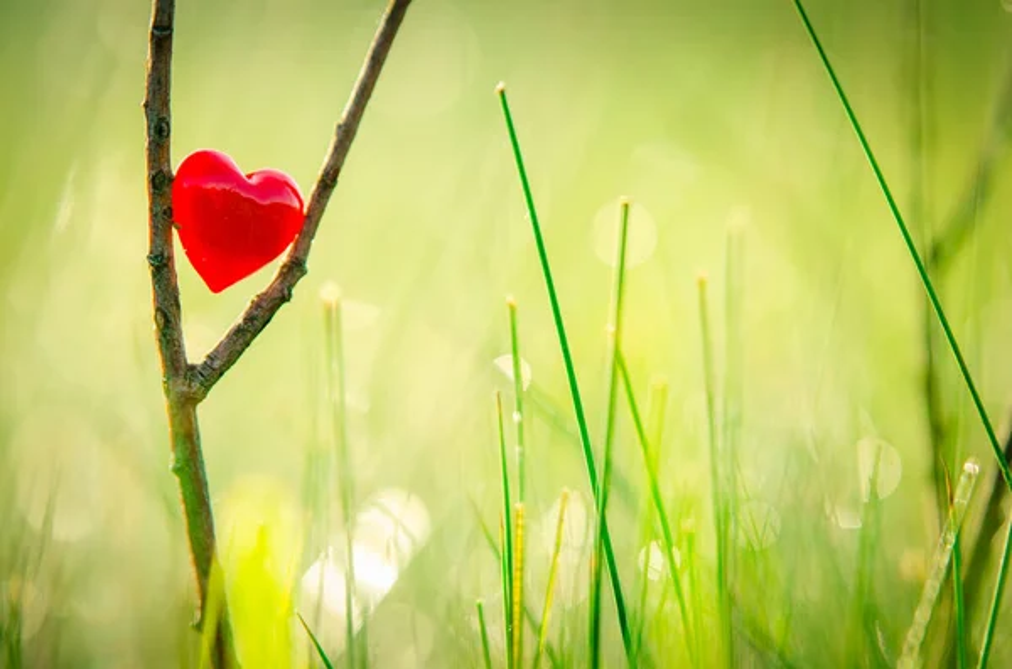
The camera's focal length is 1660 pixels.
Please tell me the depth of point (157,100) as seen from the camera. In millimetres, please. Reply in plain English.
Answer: That's 236 millimeters.
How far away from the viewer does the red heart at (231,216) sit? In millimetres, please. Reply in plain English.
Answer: Roughly 253 millimeters.
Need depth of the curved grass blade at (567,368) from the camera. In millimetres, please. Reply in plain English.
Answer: Approximately 248 millimeters.
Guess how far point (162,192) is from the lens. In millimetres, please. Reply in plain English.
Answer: Looks like 241 millimeters.
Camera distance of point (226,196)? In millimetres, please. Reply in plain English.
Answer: Its depth is about 252 millimeters.
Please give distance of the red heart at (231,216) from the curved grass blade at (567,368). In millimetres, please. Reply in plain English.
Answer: Roughly 56 millimeters in a straight line.
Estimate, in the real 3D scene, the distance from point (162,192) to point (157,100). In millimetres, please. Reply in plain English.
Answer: approx 14 millimeters
